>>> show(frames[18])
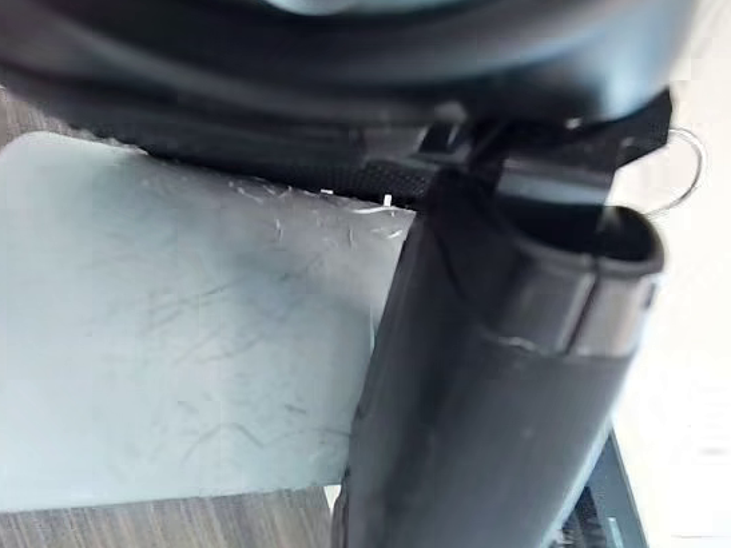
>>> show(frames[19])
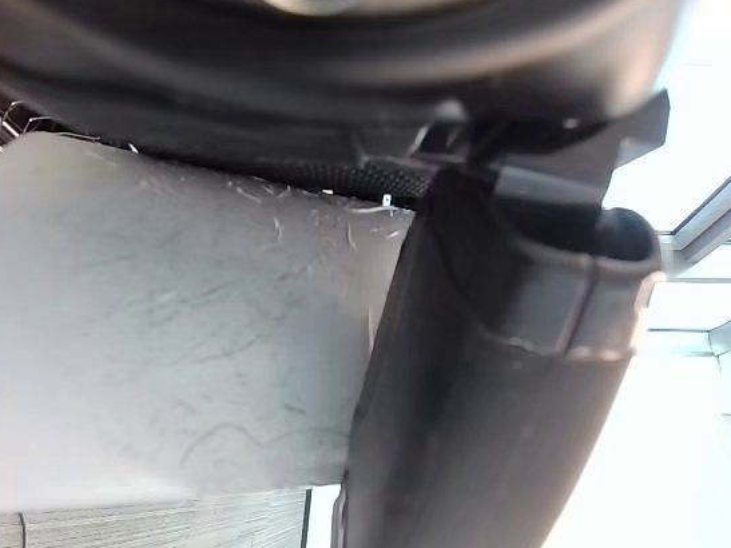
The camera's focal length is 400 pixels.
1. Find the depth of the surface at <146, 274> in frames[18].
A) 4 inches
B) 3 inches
B) 3 inches
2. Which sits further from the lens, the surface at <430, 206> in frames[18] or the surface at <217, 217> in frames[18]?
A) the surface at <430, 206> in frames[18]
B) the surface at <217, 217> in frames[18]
B) the surface at <217, 217> in frames[18]
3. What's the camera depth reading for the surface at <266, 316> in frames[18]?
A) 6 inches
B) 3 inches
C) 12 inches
B) 3 inches
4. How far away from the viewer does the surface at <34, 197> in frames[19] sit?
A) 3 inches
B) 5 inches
A) 3 inches
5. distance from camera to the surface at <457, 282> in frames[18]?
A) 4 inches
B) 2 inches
B) 2 inches
